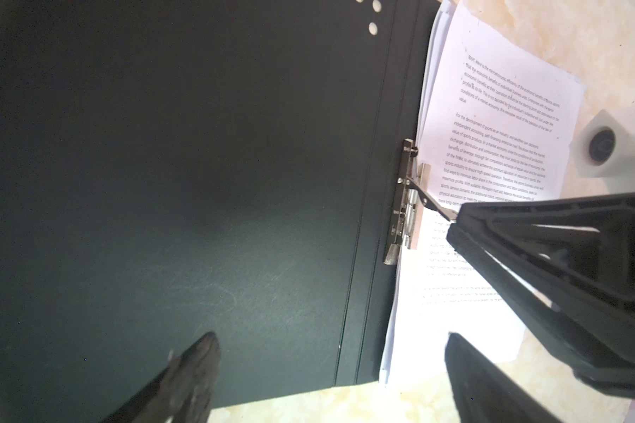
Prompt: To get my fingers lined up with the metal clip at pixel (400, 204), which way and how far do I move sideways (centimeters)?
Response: 6.1 cm to the right.

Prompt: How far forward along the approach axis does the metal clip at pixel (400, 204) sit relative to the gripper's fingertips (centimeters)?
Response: 11.4 cm.

